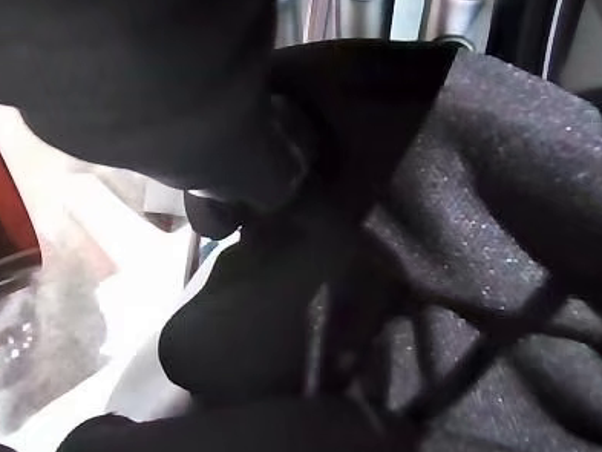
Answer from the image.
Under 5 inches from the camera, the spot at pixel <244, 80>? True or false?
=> True.
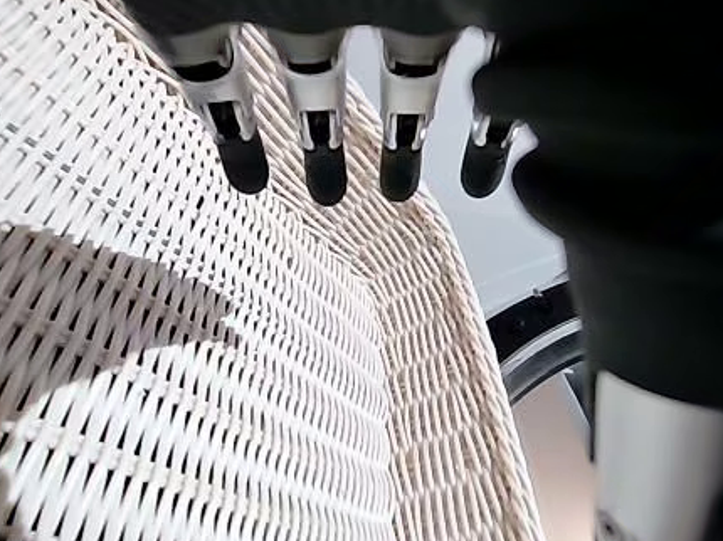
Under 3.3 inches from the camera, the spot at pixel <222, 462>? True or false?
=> False.
